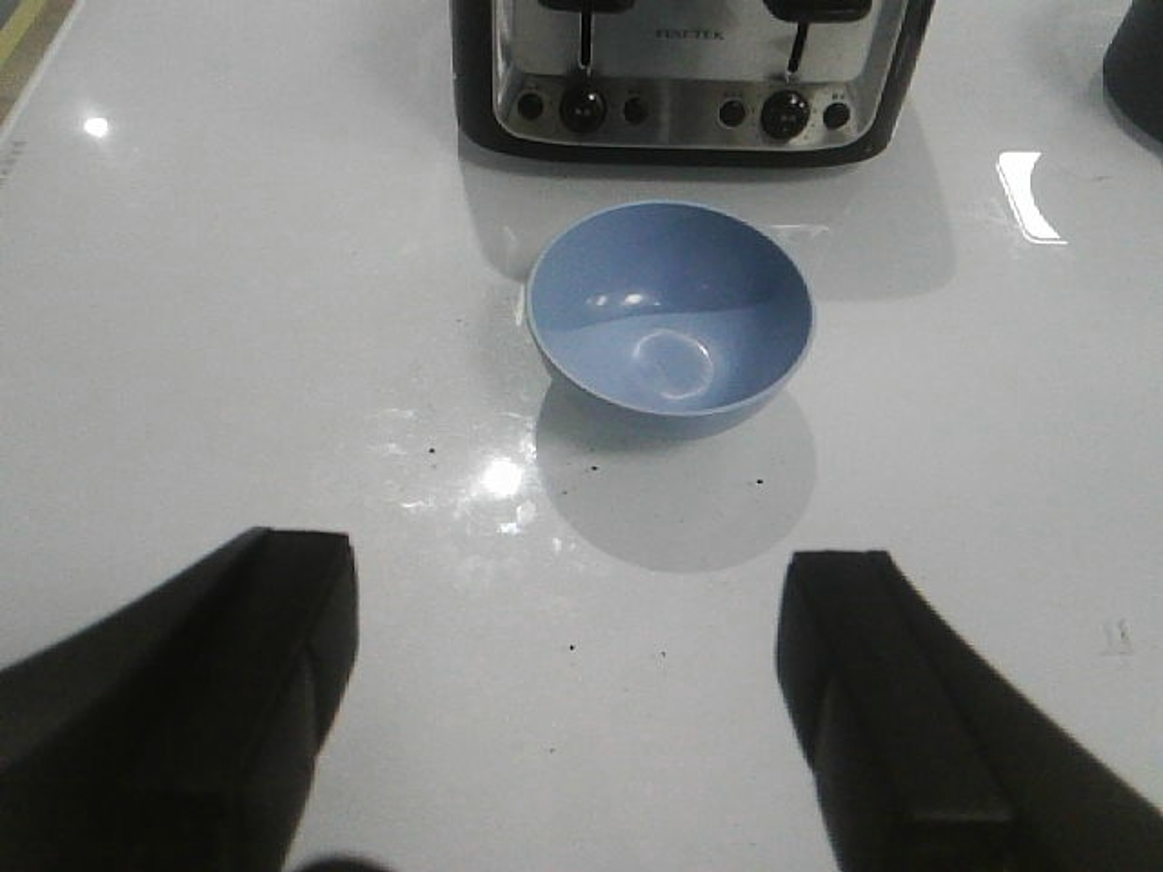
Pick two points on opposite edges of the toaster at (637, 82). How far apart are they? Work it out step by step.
Real size ~ 25.5 cm
Endpoints: (455, 82), (907, 82)
Size in the image = 907 - 455 = 452 px
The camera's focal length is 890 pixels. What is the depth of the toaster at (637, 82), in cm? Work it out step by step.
Depth = focal length * real size / size in the image = 890 * 25.5 / 452 = 50.2 cm
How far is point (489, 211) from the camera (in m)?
0.54
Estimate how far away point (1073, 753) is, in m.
0.08
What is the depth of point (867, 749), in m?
0.08
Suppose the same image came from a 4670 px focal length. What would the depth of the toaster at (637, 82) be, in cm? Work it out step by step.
Depth = focal length * real size / size in the image = 4670 * 25.5 / 452 = 263.5 cm
